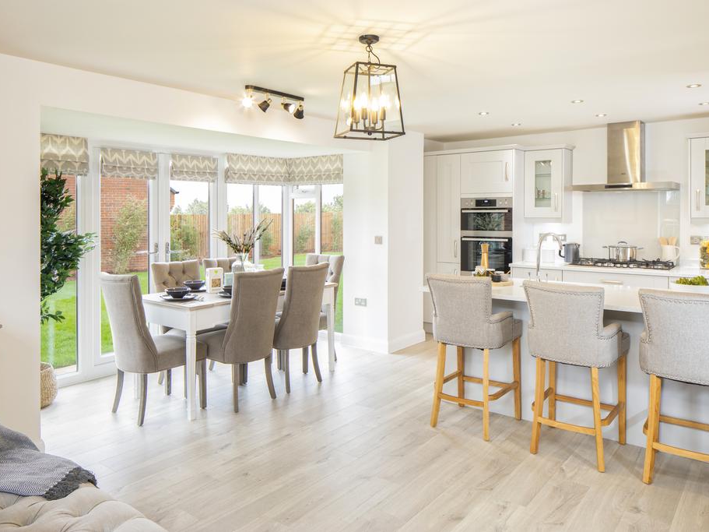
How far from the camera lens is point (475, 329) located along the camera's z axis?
3673mm

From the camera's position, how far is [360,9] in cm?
266

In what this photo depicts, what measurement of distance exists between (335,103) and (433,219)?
258 centimetres

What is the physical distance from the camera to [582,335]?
3255 millimetres

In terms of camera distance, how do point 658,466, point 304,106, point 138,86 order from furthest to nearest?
1. point 304,106
2. point 138,86
3. point 658,466

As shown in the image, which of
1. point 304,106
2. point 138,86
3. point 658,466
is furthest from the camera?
point 304,106

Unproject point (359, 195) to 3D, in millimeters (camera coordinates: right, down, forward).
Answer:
(59, -771, 6256)

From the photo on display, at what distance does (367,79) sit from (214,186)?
149 inches

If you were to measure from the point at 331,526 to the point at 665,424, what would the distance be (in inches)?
85.5

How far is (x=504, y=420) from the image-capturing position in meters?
4.07

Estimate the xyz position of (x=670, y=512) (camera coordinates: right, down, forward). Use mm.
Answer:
(1538, 1201, 2797)

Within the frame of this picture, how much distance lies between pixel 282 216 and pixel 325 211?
0.61 m

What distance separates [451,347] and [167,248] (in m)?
3.09

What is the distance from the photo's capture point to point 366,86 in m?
2.95

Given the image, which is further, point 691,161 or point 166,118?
point 691,161

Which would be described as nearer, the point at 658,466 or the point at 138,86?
the point at 658,466

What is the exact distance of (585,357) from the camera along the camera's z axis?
10.7 feet

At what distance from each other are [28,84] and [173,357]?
198 cm

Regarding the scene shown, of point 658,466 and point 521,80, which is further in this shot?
point 521,80

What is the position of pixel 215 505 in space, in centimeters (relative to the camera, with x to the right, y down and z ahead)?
(-70, 121, 285)

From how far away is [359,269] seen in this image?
6288 mm

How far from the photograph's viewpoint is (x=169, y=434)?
148 inches

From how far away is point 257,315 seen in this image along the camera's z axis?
419cm
